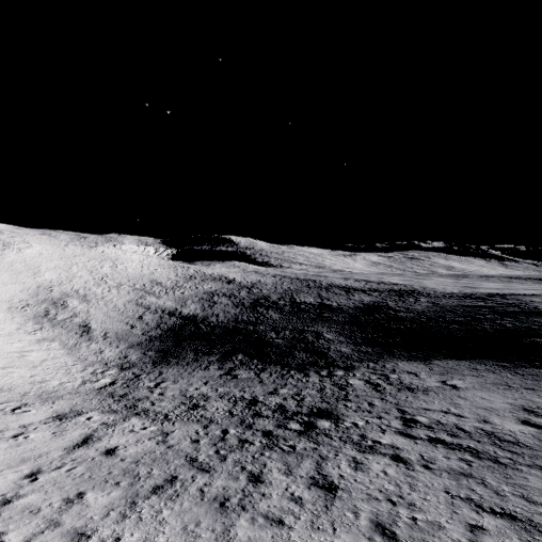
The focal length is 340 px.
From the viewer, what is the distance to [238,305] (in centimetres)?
6371

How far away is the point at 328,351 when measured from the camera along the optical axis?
118 ft

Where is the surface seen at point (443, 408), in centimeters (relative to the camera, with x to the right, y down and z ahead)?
(875, 699, 1653)

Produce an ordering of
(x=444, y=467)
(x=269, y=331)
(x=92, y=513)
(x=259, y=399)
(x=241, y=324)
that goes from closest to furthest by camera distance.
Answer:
(x=92, y=513) → (x=444, y=467) → (x=259, y=399) → (x=269, y=331) → (x=241, y=324)

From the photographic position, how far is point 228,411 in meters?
19.7

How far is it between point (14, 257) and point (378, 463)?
7466cm

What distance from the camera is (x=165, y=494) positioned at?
939 centimetres

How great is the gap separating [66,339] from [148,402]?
28.4 meters

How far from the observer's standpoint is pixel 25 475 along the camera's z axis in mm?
11091

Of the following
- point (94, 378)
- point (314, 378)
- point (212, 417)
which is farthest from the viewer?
point (94, 378)

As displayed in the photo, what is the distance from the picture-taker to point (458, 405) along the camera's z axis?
1660 centimetres

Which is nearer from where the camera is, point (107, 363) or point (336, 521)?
point (336, 521)

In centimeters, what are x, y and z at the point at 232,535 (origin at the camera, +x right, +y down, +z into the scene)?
(-81, 566, 717)

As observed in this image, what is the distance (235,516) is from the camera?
26.0 feet

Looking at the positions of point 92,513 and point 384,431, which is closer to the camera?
point 92,513

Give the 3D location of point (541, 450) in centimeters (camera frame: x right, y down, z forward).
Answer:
(891, 595, 1050)

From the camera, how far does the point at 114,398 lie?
2485cm

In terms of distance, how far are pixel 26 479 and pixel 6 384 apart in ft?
69.0

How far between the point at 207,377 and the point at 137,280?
50.7 metres

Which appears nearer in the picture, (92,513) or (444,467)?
(92,513)

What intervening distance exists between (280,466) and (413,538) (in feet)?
17.0

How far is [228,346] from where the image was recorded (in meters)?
42.0

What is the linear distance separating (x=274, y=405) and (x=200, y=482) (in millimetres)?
10610
